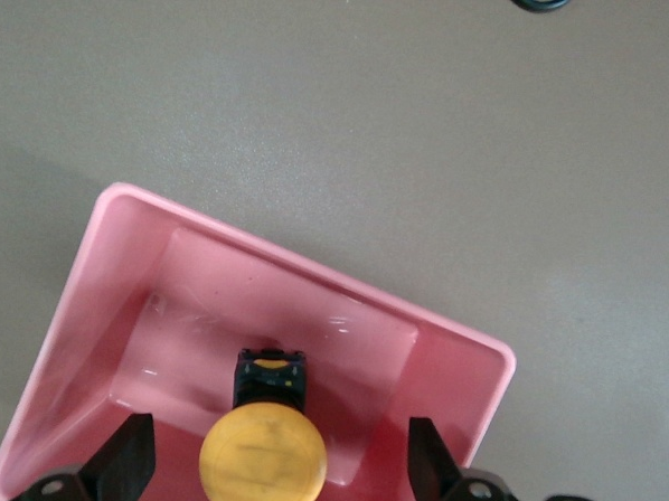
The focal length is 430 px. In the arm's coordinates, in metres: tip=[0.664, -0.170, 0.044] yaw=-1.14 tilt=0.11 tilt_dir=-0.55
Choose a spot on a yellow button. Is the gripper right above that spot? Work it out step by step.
Yellow button: at (264, 459)
Where the gripper would land: (285, 427)
Offset right in the image ≈ -0.007 m
Offset up in the image ≈ 0.006 m, after correcting for the viewing angle (in raw pixels, the point is below the landing spot)
Image right, in the arm's axes = (cos(yaw), sin(yaw)) = (cos(-1.14), sin(-1.14)) = (0.418, -0.909)
Image up, in the arm's axes = (-sin(yaw), cos(yaw)) = (0.909, 0.418)
Move = offset right × image right + offset up × image up = -0.007 × (0.418, -0.909) + 0.006 × (0.909, 0.418) = (0.003, 0.009) m
Goal = tip + move = (0.664, -0.170) + (0.003, 0.009) = (0.667, -0.161) m
Distance to move = √(0.003² + 0.009²) = 0.009 m
Lined up (within 0.02 m)? 0.009 < 0.02, so yes
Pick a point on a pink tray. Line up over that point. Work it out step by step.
Pink tray: at (87, 281)
Where the gripper would land: (285, 427)
Offset right in the image ≈ -0.061 m
Offset up in the image ≈ 0.058 m
Image right, in the arm's axes = (cos(yaw), sin(yaw)) = (cos(-1.14), sin(-1.14)) = (0.418, -0.909)
Image up, in the arm's axes = (-sin(yaw), cos(yaw)) = (0.909, 0.418)
Move = offset right × image right + offset up × image up = -0.061 × (0.418, -0.909) + 0.058 × (0.909, 0.418) = (0.027, 0.080) m
Goal = tip + move = (0.664, -0.170) + (0.027, 0.080) = (0.691, -0.090) m
Distance to move = √(0.027² + 0.080²) = 0.084 m
Already lined up (within 0.02 m)? 0.084 ≥ 0.02, so no
